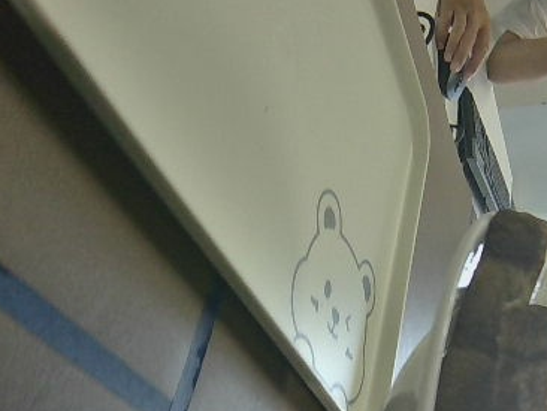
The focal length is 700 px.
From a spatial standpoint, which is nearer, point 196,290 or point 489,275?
point 489,275

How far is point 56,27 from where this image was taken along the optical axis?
194 mm

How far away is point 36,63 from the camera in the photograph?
199 mm

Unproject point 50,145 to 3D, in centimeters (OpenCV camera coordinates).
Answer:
(-6.1, -1.6, 20.1)

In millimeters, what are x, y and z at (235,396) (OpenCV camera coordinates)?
(-15, 78, 281)

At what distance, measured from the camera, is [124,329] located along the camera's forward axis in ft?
0.733

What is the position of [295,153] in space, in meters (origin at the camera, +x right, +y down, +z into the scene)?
(0.011, -0.025, 0.342)

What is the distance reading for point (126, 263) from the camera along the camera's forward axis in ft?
0.740

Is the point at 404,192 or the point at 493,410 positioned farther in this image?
the point at 404,192

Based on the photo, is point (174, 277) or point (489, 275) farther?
point (174, 277)

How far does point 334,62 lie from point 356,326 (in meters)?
0.152

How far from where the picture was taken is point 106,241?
21.8 centimetres

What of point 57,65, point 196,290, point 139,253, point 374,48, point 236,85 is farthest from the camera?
point 374,48

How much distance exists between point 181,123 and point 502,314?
0.460ft

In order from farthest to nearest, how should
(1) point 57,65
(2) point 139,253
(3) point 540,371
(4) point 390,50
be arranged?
(4) point 390,50 → (2) point 139,253 → (1) point 57,65 → (3) point 540,371

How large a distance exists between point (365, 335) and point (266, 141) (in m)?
0.158

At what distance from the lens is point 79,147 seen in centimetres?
21.1

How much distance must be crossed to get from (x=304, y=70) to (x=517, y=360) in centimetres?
23.0

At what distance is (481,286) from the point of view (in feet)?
0.558

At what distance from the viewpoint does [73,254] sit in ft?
0.674

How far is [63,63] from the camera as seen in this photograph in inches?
7.93

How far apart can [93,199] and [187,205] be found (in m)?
0.036

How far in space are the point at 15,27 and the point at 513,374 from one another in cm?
15.4
